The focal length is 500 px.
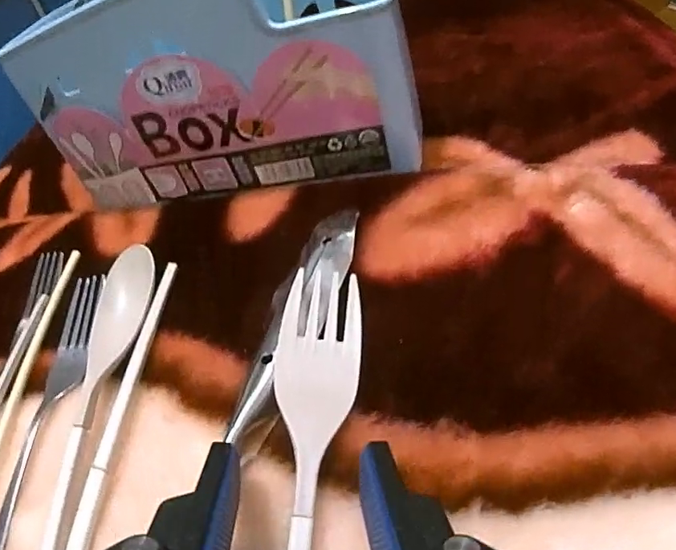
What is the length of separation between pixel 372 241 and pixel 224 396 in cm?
7.8

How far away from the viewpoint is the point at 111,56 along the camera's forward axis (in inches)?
7.10

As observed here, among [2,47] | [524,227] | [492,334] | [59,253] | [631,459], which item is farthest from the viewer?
[2,47]

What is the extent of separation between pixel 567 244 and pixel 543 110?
10.9 centimetres

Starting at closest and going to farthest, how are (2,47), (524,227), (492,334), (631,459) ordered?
(631,459) < (492,334) < (524,227) < (2,47)

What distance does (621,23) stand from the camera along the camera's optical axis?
10.33 inches

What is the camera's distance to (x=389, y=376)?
0.14 meters

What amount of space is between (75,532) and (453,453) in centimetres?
11.8

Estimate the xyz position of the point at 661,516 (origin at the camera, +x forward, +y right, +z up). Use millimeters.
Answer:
(95, 85, -58)

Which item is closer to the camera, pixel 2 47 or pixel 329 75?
pixel 329 75

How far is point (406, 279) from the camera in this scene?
167 mm

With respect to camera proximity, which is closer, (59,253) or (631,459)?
(631,459)

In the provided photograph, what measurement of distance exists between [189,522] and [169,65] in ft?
0.56

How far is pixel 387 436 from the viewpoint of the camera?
0.427ft

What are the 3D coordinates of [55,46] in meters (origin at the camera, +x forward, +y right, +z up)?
(0.177, -0.121, 0.106)

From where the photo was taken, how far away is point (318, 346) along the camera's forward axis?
0.15 meters

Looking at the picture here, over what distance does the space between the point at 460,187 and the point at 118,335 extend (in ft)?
0.47

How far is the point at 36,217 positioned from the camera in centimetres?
31.4

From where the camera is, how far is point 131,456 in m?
0.14

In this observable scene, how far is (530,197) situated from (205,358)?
0.14 m

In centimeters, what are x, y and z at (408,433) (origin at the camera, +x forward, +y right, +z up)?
(12.9, 2.0, -4.3)

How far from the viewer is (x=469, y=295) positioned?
0.16m

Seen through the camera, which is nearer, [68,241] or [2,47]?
[68,241]
